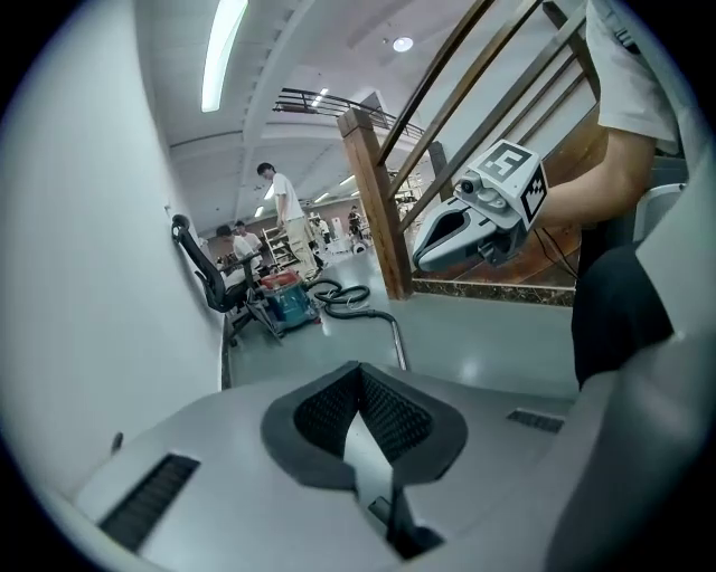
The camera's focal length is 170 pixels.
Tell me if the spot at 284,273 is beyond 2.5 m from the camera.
No
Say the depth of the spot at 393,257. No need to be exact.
Somewhere near 1.1 m.
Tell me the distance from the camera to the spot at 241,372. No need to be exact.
0.9 m, roughly.
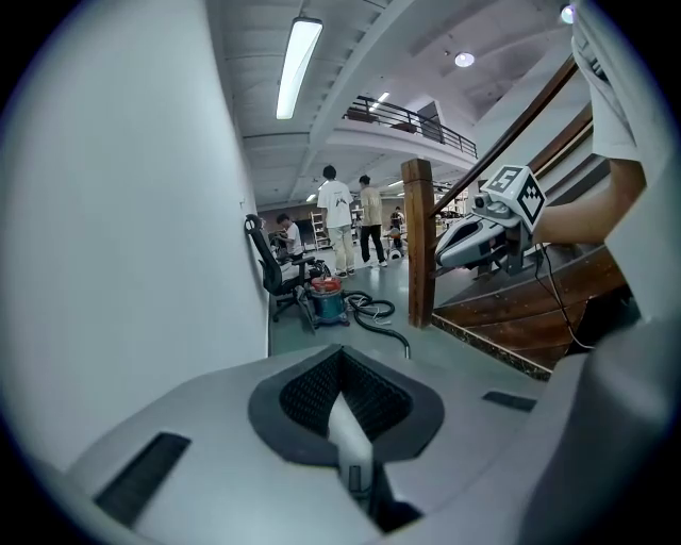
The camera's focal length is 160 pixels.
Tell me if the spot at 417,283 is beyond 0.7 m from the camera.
Yes
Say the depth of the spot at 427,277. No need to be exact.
Somewhere near 1.2 m.
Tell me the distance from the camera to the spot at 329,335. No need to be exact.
1.4 m, roughly.
